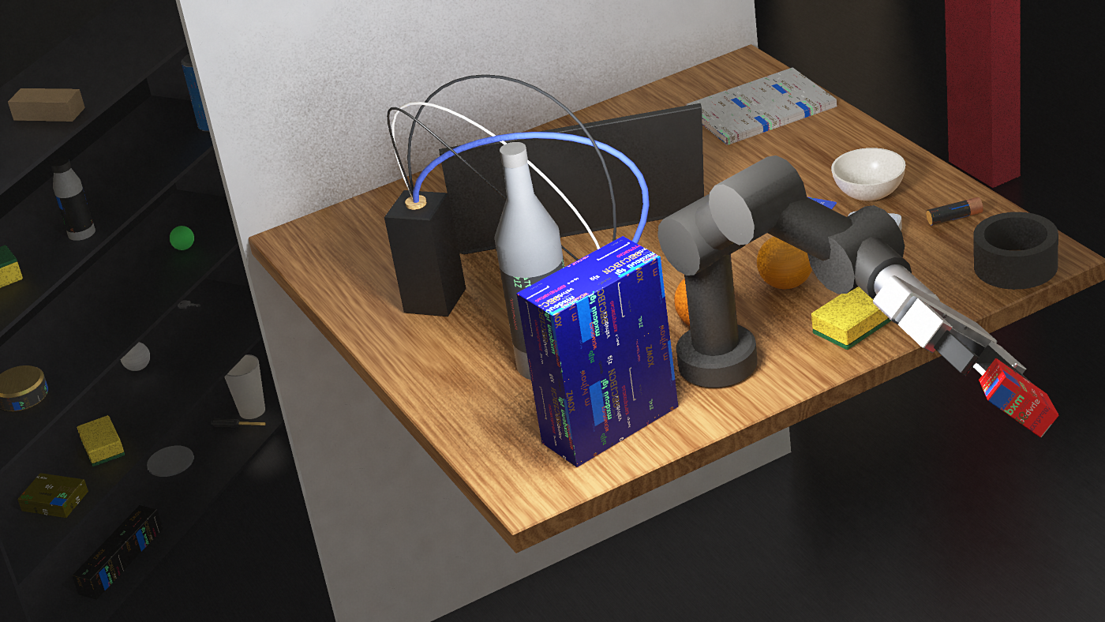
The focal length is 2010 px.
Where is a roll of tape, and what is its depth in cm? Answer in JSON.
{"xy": [1015, 237], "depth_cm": 250.8}
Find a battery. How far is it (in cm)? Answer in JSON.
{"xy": [954, 211], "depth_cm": 258.1}
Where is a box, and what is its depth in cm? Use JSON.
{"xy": [1018, 398], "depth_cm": 192.3}
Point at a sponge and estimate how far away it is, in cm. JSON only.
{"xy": [848, 319], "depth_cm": 239.0}
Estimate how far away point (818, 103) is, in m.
2.87
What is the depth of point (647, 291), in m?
2.23
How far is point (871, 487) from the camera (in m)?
3.42
